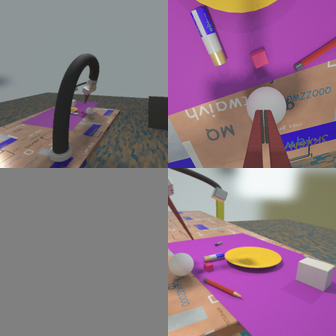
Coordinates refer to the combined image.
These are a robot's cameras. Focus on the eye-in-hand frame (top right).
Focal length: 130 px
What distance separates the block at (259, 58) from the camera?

~0.165 meters

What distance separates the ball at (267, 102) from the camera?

~0.156 meters

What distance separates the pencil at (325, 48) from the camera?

~0.185 meters

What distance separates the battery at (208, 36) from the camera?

~0.145 meters

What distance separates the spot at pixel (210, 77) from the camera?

~0.183 meters

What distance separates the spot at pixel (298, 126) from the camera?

~0.250 meters

